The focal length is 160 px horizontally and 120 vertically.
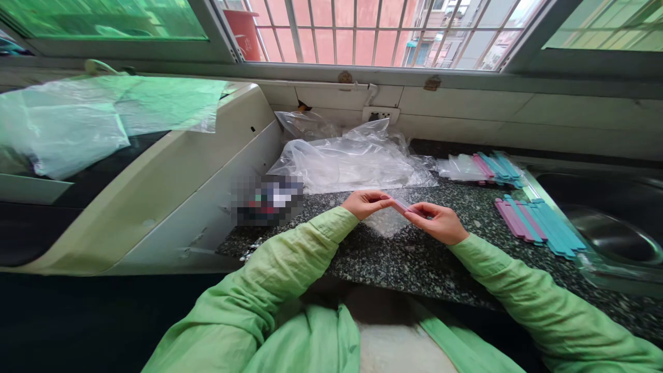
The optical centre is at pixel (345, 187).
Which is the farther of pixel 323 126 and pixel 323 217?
pixel 323 126

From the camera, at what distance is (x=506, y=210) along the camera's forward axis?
1.238 feet

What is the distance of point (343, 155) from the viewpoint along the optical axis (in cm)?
47.8

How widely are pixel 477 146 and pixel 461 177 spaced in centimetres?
27.2

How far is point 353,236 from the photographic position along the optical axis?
0.336 m

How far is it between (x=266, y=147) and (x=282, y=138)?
7.8cm

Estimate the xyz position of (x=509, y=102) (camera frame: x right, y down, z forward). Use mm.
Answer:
(446, -307, 445)

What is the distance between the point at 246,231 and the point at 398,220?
0.329 m

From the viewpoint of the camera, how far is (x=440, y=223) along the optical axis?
267 mm

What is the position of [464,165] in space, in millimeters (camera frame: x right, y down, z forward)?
(325, -78, 451)

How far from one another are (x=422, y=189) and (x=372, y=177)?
0.137 meters

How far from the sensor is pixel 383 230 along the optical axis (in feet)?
1.127

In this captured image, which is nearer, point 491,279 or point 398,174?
point 491,279

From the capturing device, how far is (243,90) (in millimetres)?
380

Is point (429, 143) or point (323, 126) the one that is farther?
point (429, 143)

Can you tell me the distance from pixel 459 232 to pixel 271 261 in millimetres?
297

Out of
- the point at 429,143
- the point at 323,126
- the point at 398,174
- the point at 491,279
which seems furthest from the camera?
the point at 429,143

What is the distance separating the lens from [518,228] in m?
0.343

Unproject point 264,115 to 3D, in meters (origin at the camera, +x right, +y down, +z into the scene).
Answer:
(-0.233, -0.265, 0.460)

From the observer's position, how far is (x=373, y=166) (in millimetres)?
464

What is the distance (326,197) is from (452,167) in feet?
1.197

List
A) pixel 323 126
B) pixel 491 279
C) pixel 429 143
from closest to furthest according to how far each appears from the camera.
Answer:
1. pixel 491 279
2. pixel 323 126
3. pixel 429 143

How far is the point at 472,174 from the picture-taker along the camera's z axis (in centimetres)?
43.4
